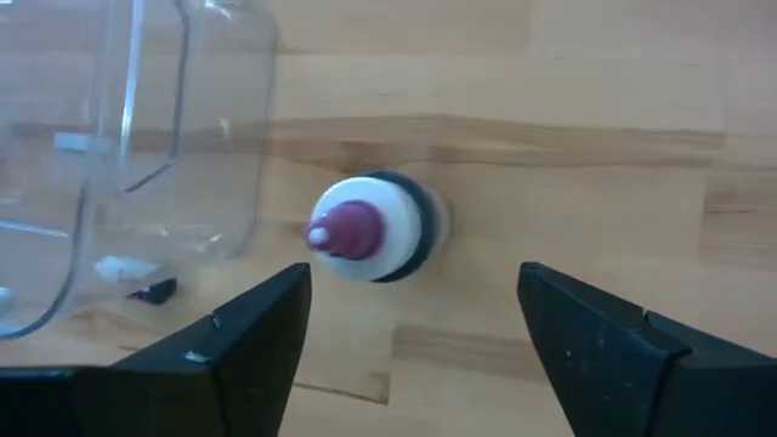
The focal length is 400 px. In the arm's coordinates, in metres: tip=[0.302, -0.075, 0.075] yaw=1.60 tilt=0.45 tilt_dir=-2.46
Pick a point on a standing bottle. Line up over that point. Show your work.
Standing bottle: pixel (370, 227)
Going straight down, the gripper lands at: (460, 255)
Offset right in the picture ~ -0.021 m
Offset up in the picture ~ 0.015 m
Picture right, in the arm's axes = (cos(yaw), sin(yaw)) = (cos(1.60), sin(1.60)) = (-0.029, 1.000)
Picture up, in the arm's axes = (-sin(yaw), cos(yaw)) = (-1.000, -0.029)
Move = offset right * picture right + offset up * picture up = -0.021 * (-0.029, 1.000) + 0.015 * (-1.000, -0.029) = (-0.014, -0.021) m
New position = tip + move = (0.302, -0.075) + (-0.014, -0.021) = (0.288, -0.096) m
Length of the move = sqrt((-0.014)**2 + (-0.021)**2) = 0.025 m
Lined up before moving (within 0.02 m)? 0.025 >= 0.02, so no
